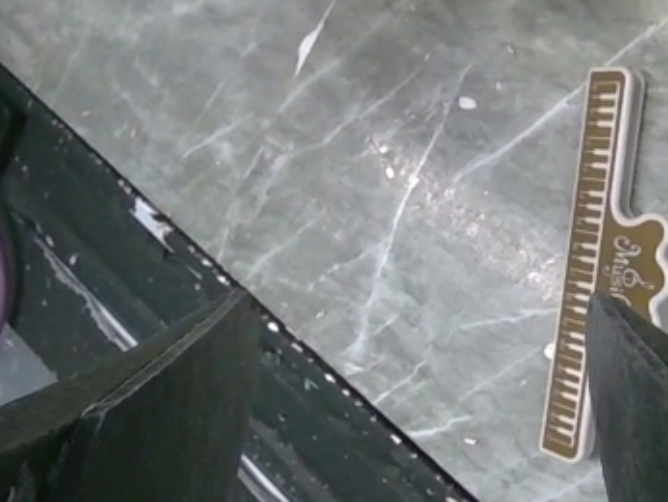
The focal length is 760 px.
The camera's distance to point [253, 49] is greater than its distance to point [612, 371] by 0.254 meters.
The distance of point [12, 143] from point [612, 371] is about 0.433 meters.
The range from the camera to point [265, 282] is 0.373 meters.
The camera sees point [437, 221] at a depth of 0.319 meters.
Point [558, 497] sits 0.292 meters from the camera.
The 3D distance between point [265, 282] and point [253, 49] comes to 0.113 meters.
